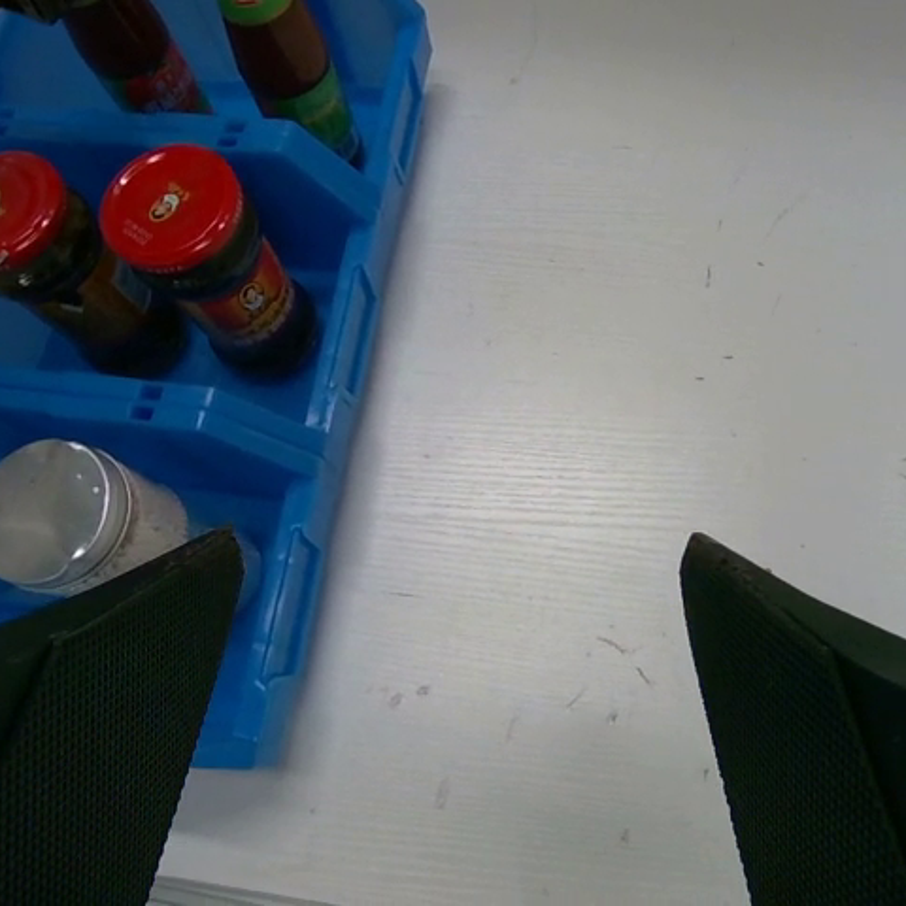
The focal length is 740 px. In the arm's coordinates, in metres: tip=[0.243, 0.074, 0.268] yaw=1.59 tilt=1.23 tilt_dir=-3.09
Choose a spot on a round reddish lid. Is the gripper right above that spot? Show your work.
Round reddish lid: at (0, 212)
Where the gripper would land: (530, 659)
Gap right in the image ≈ -0.237 m
Gap up in the image ≈ 0.191 m
Image right, in the arm's axes = (cos(yaw), sin(yaw)) = (cos(1.59), sin(1.59)) = (-0.019, 1.000)
Image up, in the arm's axes = (-sin(yaw), cos(yaw)) = (-1.000, -0.019)
Move = gap right · image right + gap up · image up = -0.237 · (-0.019, 1.000) + 0.191 · (-1.000, -0.019) = (-0.186, -0.241) m
Target = tip + move = (0.243, 0.074) + (-0.186, -0.241) = (0.057, -0.167) m
Distance to move = √((-0.186)² + (-0.241)²) = 0.304 m
Lined up (within 0.02 m)? 0.304 ≥ 0.02, so no
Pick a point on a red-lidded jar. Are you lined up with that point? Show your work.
Red-lidded jar: at (176, 216)
Where the gripper would land: (530, 659)
Gap right in the image ≈ -0.150 m
Gap up in the image ≈ 0.183 m
Image right, in the arm's axes = (cos(yaw), sin(yaw)) = (cos(1.59), sin(1.59)) = (-0.019, 1.000)
Image up, in the arm's axes = (-sin(yaw), cos(yaw)) = (-1.000, -0.019)
Move = gap right · image right + gap up · image up = -0.150 · (-0.019, 1.000) + 0.183 · (-1.000, -0.019) = (-0.180, -0.153) m
Target = tip + move = (0.243, 0.074) + (-0.180, -0.153) = (0.063, -0.079) m
Distance to move = √((-0.180)² + (-0.153)²) = 0.236 m
Lined up (within 0.02 m)? 0.236 ≥ 0.02, so no
